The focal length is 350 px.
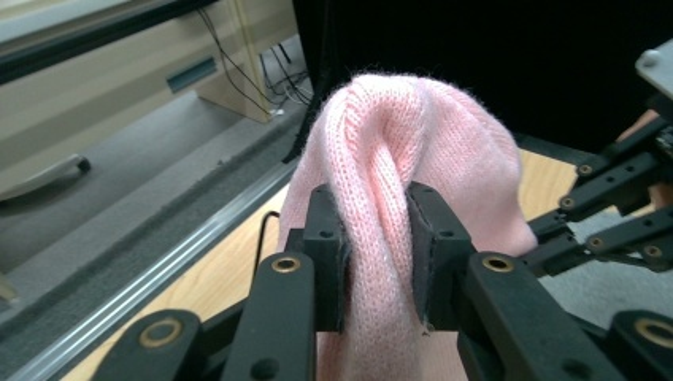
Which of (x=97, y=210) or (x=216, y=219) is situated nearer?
(x=216, y=219)

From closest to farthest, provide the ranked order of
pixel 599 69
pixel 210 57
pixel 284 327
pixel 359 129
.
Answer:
pixel 284 327
pixel 359 129
pixel 599 69
pixel 210 57

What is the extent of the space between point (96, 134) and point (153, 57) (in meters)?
0.316

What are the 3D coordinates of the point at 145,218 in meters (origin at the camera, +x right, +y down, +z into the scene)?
(-0.722, 0.104, 1.289)

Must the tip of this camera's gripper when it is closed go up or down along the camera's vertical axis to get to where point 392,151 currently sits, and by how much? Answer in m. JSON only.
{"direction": "up", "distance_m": 0.020}

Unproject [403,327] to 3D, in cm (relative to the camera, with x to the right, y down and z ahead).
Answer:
(1.6, 3.3, 8.4)

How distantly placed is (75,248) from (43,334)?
12.32 inches

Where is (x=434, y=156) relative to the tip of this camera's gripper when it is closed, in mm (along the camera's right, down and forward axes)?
(26, -20, 14)

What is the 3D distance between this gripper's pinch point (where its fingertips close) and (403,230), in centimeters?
2.4

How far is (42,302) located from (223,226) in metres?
0.588

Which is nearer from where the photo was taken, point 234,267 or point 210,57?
point 234,267

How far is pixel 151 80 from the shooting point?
1.190 meters

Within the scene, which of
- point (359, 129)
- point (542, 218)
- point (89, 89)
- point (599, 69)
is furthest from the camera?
point (89, 89)

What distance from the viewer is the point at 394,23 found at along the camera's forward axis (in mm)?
1222

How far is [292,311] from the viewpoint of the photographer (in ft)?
0.194

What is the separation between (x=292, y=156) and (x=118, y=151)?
856 mm

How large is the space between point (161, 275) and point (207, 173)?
480 mm

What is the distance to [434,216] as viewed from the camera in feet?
0.283

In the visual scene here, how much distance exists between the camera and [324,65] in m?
1.364

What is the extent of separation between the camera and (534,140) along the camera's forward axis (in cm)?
124.7

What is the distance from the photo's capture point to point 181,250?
1.172 m

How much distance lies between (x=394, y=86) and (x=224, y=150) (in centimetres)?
154.3

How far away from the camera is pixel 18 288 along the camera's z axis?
1120 millimetres

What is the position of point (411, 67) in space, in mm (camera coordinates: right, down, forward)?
(284, -468, 1307)

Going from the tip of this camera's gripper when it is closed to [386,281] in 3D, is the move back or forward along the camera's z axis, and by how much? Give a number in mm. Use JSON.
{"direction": "back", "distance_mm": 30}

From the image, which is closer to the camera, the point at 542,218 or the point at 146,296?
the point at 542,218

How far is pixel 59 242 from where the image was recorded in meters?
1.245
